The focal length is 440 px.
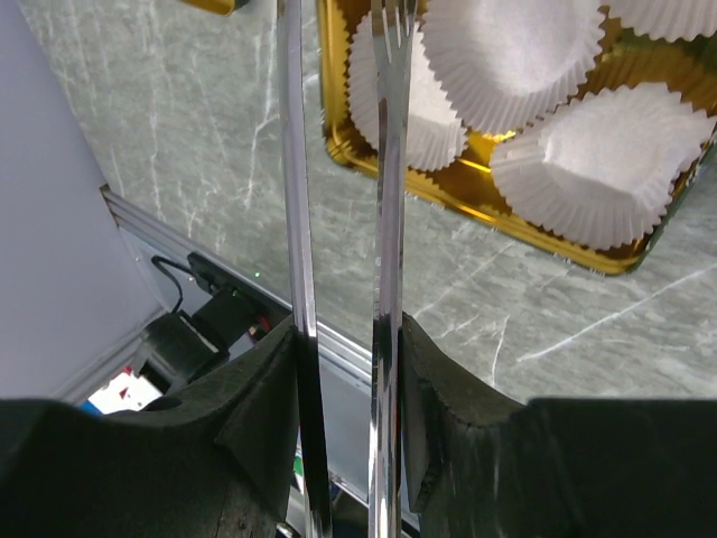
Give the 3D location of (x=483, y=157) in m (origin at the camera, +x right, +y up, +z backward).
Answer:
(0.065, 0.061, -0.244)

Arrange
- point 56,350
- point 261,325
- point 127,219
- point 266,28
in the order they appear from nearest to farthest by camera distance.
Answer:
1. point 266,28
2. point 261,325
3. point 127,219
4. point 56,350

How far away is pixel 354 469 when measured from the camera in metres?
0.786

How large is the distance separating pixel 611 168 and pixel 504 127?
5.2 cm

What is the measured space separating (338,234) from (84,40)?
0.327 m

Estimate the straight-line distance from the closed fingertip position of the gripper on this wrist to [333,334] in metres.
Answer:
0.366

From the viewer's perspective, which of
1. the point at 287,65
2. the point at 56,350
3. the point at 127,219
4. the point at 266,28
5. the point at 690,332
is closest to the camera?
the point at 287,65

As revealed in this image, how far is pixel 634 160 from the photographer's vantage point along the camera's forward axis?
186 millimetres

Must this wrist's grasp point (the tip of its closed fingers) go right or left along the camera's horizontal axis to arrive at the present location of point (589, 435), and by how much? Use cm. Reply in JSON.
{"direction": "right", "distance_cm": 2.2}

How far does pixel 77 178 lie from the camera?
0.624 m

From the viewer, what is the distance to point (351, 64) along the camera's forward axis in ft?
0.775

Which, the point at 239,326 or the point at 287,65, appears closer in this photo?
the point at 287,65

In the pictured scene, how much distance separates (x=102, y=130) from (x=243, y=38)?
1.083 ft

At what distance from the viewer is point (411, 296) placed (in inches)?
14.94

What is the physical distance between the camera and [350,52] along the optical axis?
233 mm

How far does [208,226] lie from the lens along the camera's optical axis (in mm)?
530

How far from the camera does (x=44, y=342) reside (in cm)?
69.7

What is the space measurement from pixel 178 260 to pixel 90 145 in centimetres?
19.2

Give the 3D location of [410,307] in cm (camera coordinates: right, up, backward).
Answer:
(3.9, -3.6, -39.0)

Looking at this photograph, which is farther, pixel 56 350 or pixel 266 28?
pixel 56 350

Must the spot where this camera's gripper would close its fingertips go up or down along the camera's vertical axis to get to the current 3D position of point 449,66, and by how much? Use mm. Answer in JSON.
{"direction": "up", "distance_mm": 110}

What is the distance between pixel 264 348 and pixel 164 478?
0.055 meters

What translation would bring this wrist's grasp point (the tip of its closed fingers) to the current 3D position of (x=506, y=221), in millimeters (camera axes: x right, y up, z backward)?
(76, 41, -71)

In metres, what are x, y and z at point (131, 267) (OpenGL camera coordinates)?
(-0.419, 0.000, -0.781)

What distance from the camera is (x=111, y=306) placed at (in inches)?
30.78

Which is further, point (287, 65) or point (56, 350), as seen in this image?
point (56, 350)

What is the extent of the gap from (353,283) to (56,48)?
1.375ft
